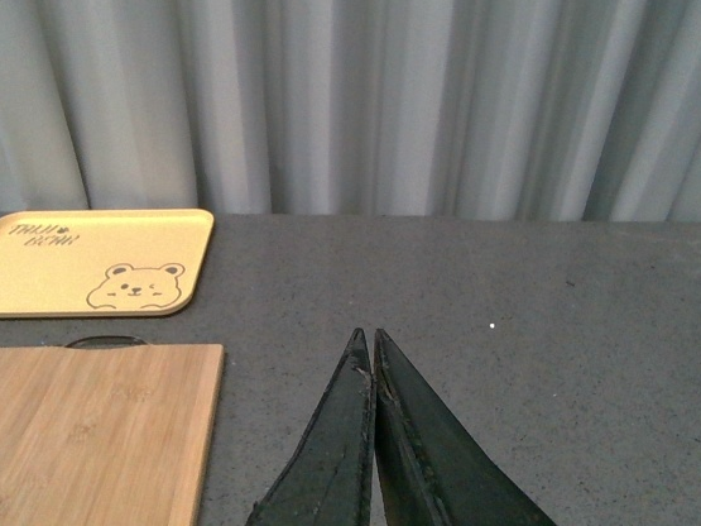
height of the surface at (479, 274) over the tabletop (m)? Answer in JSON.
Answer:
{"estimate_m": 0.000}
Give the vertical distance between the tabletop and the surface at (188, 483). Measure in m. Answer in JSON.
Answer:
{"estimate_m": 0.019}
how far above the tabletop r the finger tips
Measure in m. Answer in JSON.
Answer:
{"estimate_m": 0.279}
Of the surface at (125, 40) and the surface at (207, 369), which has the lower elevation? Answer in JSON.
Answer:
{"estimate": "surface at (207, 369)"}
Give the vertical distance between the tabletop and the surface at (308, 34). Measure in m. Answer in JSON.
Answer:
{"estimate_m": 0.249}
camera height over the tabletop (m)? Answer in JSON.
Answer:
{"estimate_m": 0.348}
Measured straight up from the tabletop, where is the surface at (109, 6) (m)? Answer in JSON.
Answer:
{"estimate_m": 0.289}
